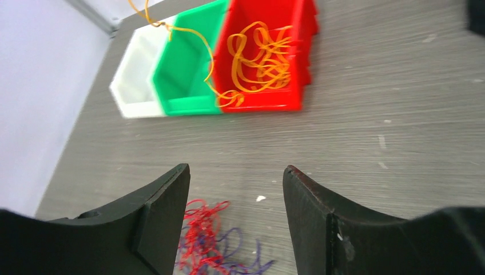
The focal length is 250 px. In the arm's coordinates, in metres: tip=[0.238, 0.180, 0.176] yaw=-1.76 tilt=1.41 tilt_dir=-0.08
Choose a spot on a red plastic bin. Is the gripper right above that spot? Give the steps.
Red plastic bin: at (282, 14)
Going straight down, the gripper lands at: (312, 218)
Gap right in the picture ~ 0.007 m (measured in the arm's xy plane; from this camera angle, the point appears left of the landing spot)
Gap up in the picture ~ 0.299 m
Picture right, in the arm's axes = (cos(yaw), sin(yaw)) = (cos(-1.76), sin(-1.76)) = (-0.188, -0.982)
Picture up, in the arm's axes = (-sin(yaw), cos(yaw)) = (0.982, -0.188)
Move = gap right * picture right + gap up * picture up = 0.007 * (-0.188, -0.982) + 0.299 * (0.982, -0.188) = (0.292, -0.063) m
Goal = tip + move = (0.238, 0.180) + (0.292, -0.063) = (0.530, 0.117) m
Length of the move = sqrt(0.292**2 + (-0.063)**2) = 0.299 m
Lined up (within 0.02 m)? 0.299 >= 0.02, so no
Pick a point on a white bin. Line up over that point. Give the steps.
White bin: at (132, 88)
Going straight down, the gripper lands at: (312, 218)
Gap right in the picture ~ -0.308 m
Gap up in the picture ~ 0.273 m
Picture right, in the arm's axes = (cos(yaw), sin(yaw)) = (cos(-1.76), sin(-1.76)) = (-0.188, -0.982)
Picture up, in the arm's axes = (-sin(yaw), cos(yaw)) = (0.982, -0.188)
Move = gap right * picture right + gap up * picture up = -0.308 * (-0.188, -0.982) + 0.273 * (0.982, -0.188) = (0.326, 0.251) m
Goal = tip + move = (0.238, 0.180) + (0.326, 0.251) = (0.564, 0.431) m
Length of the move = sqrt(0.326**2 + 0.251**2) = 0.411 m
Lined up already (within 0.02 m)? 0.411 >= 0.02, so no
